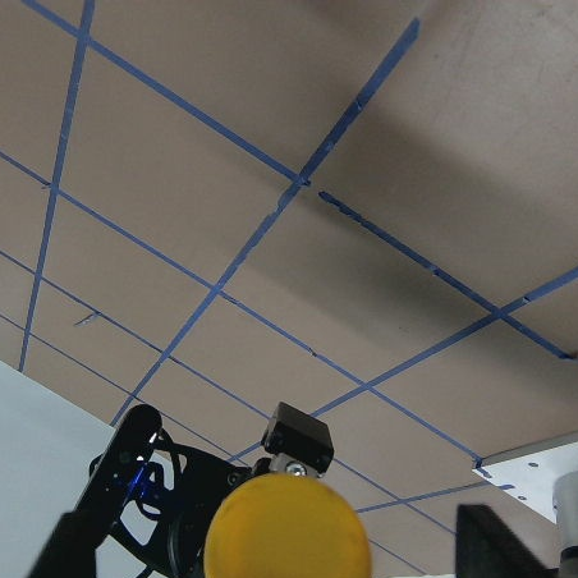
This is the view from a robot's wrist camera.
Q: Find the depth of the yellow cap at pixel (285, 542).
(A) 196 mm
(B) 130 mm
A: (B) 130 mm
Q: Give me the side offset to the yellow cap at pixel (285, 542), measured from the fingertips. Roughly is fine.
A: 1 mm to the right
